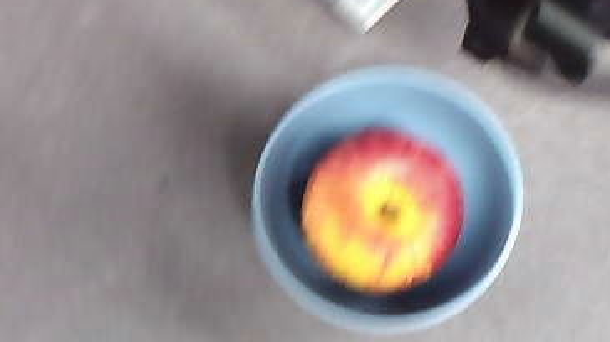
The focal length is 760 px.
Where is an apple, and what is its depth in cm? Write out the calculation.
Position in the image: (384, 198)
Endpoints: (382, 129), (382, 292)
Apparent size = 292 - 129 = 163 px
Actual size ≈ 7.3 cm
Distance from the camera = focal length * actual size / apparent size = 760 * 7.3 / 163 = 34.0 cm
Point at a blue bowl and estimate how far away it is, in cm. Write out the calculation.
Position in the image: (409, 99)
Endpoints: (253, 200), (522, 200)
Apparent size = 522 - 253 = 269 px
Actual size ≈ 12.0 cm
Distance from the camera = focal length * actual size / apparent size = 760 * 12.0 / 269 = 33.9 cm
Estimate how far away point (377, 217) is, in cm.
33.2
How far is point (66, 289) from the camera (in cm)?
39.1
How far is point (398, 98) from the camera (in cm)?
36.3
